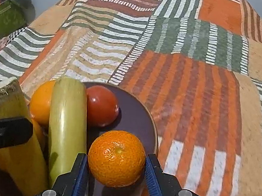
Of the tangerine at 116,159 and the plate at 150,122, which lies nearer to the camera? Answer in a sentence. For the tangerine at 116,159 versus the plate at 150,122, closer to the camera is the tangerine.
i wonder if the tangerine at 116,159 is wider than 0.7 inches yes
